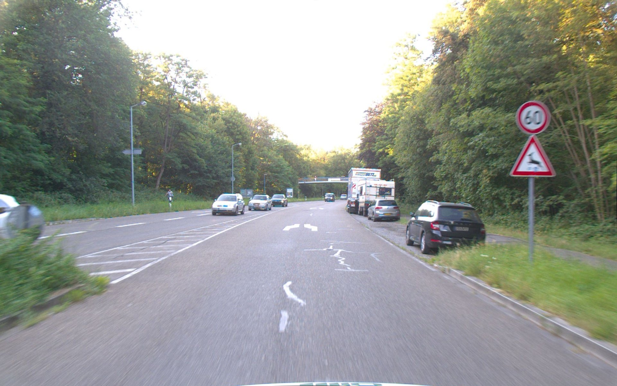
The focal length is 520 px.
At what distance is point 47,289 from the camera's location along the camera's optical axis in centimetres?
695

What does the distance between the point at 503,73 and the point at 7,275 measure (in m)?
21.8

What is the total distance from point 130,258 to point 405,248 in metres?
7.76

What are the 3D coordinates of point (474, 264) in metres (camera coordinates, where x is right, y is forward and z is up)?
(2.92, 9.43, -1.30)

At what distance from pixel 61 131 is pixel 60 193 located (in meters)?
5.30

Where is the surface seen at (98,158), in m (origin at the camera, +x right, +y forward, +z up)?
(-18.19, 43.94, 2.56)

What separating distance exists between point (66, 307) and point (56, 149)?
35.2 metres

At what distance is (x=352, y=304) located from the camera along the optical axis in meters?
7.39

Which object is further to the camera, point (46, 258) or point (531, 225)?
point (531, 225)

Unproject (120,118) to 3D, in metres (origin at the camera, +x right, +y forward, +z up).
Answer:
(-15.50, 41.63, 5.44)

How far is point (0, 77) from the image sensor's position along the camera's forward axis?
27628mm

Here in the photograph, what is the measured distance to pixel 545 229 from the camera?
20.4m

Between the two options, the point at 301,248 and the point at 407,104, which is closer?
the point at 301,248

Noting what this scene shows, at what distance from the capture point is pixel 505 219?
80.8ft

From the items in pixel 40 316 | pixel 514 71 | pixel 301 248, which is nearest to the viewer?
pixel 40 316

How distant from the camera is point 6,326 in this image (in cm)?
565

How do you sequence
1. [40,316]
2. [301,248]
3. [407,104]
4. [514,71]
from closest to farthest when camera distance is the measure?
[40,316] → [301,248] → [514,71] → [407,104]

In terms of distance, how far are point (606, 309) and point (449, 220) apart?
26.8 ft

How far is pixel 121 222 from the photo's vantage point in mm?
26892

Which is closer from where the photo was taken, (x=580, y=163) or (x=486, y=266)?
(x=486, y=266)

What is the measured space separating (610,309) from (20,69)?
35.1 meters

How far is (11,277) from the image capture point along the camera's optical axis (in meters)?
6.73

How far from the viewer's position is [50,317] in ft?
20.9
